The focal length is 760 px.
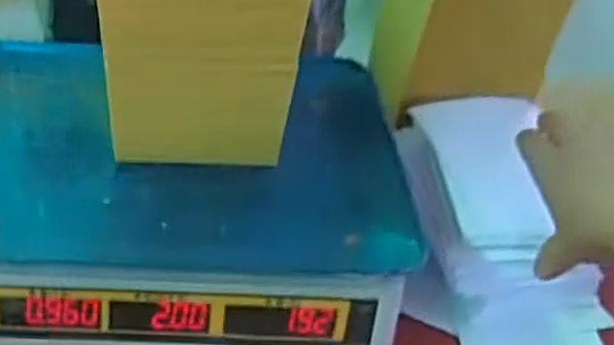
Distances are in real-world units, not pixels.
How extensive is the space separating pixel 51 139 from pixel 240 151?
5.51 inches

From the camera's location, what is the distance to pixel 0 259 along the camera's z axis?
1.516ft

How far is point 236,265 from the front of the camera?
1.641ft

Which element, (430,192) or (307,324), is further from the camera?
(430,192)

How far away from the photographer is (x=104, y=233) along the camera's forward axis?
49.3cm

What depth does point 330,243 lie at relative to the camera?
20.19 inches

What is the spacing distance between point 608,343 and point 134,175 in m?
0.38

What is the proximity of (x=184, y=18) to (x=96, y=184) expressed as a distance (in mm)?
141

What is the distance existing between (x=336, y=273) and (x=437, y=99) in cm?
24.8

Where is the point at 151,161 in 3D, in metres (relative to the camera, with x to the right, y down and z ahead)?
(-0.109, -0.008, 0.533)

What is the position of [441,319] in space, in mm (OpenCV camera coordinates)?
(103, 116, 617)

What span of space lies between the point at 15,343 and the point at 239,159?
0.659 ft

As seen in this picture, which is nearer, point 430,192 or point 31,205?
point 31,205

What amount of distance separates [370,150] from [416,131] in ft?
0.35

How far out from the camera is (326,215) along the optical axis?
529mm

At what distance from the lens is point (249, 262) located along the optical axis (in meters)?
0.50

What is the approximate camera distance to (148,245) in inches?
19.48

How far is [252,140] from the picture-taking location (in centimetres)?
52.9

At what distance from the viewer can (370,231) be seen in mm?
519

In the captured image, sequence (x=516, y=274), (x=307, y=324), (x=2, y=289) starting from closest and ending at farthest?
(x=2, y=289) < (x=307, y=324) < (x=516, y=274)

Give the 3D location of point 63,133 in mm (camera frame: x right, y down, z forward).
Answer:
(-178, -30, 548)

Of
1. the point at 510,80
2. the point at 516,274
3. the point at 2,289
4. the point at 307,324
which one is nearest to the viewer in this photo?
the point at 2,289

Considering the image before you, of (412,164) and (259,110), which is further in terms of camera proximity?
(412,164)
